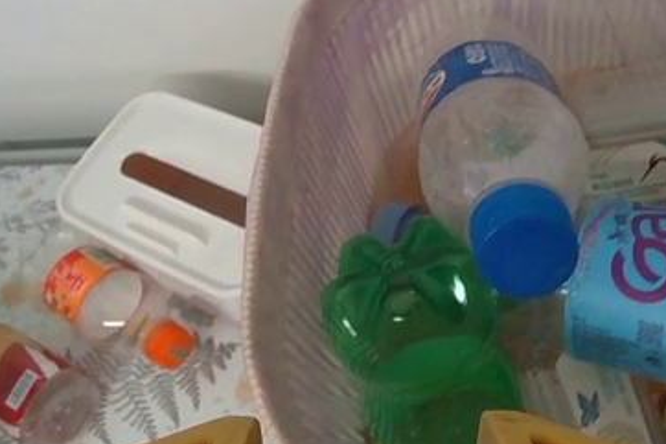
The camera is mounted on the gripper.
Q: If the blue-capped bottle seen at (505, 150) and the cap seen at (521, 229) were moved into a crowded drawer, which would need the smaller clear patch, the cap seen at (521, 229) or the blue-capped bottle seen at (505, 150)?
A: the cap
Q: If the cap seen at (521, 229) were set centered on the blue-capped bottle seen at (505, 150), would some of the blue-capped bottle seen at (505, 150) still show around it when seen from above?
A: yes
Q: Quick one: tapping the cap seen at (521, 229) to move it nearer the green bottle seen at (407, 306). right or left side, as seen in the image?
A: right
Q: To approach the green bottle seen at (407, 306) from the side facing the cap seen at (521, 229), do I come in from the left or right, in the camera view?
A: right
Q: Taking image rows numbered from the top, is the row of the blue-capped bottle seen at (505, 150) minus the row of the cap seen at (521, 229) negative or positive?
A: negative
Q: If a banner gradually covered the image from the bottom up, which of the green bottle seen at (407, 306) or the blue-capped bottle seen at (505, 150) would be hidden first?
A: the green bottle
